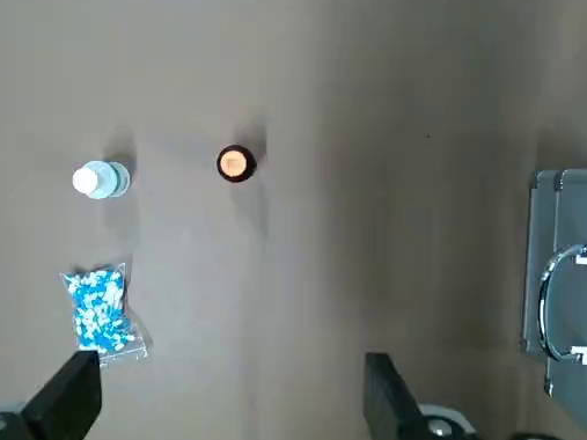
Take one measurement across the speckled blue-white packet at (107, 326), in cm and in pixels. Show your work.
True span ≈ 12.7 cm
Endpoints: (95, 271), (115, 357)
Span in pixels = √((115 - 95)² + (357 - 271)²) = 88 px
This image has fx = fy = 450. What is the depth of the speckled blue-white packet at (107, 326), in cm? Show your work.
Distance from the camera = focal length · true span / span in pixels = 450 · 12.7 / 88 = 64.9 cm
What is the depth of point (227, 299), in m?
0.620
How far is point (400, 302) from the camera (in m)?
0.613
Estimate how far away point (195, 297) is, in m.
0.621
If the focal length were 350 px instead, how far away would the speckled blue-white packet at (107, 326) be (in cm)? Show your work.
Distance from the camera = focal length · true span / span in pixels = 350 · 12.7 / 88 = 50.5 cm
